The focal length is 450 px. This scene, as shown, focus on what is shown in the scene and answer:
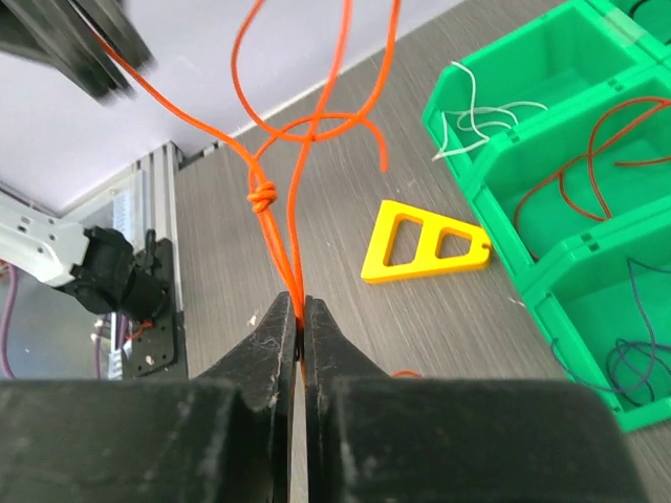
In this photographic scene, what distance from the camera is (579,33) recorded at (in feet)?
1.507

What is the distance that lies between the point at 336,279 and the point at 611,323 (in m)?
0.264

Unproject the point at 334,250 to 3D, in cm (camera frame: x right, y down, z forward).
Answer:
(-0.2, 0.0, 53.5)

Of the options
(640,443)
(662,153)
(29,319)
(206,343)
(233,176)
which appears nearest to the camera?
(640,443)

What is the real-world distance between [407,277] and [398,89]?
0.277 metres

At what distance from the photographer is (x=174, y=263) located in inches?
25.05

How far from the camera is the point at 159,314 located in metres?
0.590

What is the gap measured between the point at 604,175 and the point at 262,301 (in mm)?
382

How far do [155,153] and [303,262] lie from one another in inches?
16.24

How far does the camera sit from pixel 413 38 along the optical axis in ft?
2.116

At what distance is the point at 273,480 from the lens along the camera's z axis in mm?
62

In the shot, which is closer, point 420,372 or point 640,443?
point 640,443

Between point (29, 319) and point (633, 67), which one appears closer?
point (633, 67)

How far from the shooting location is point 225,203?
0.651 m

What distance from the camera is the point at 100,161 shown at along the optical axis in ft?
2.557

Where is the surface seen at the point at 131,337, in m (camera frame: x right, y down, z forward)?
(-0.275, 0.117, 0.594)

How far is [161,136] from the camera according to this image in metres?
0.771
